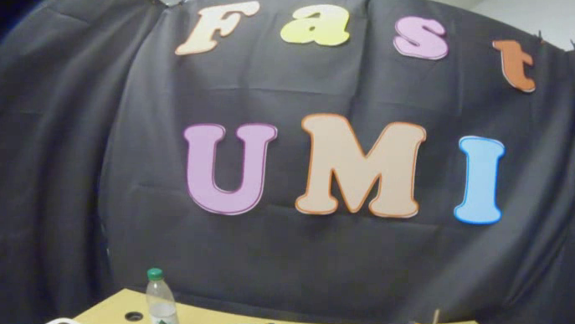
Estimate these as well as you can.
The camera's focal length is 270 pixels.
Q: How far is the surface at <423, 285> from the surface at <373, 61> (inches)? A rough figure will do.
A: 34 in.
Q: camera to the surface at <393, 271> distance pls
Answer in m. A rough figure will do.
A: 0.72 m.
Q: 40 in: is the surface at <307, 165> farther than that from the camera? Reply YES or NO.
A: NO.
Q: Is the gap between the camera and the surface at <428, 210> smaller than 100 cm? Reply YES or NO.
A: YES.
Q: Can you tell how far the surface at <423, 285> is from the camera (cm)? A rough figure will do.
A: 69 cm.
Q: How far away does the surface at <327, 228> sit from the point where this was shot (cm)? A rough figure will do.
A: 78 cm.
